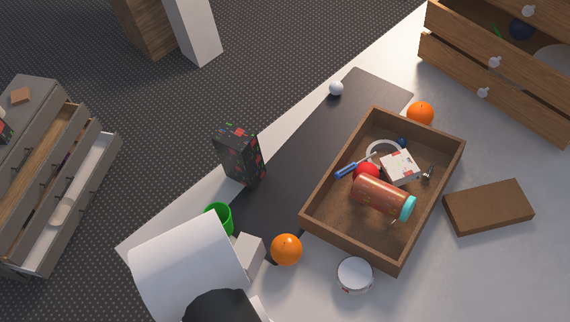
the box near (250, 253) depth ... 43.5 inches
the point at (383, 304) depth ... 43.0 inches
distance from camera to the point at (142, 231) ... 49.7 inches
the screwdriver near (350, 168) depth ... 47.0 inches
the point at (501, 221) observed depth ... 44.7 inches
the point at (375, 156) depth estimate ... 51.3 inches
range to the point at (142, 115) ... 102.3 inches
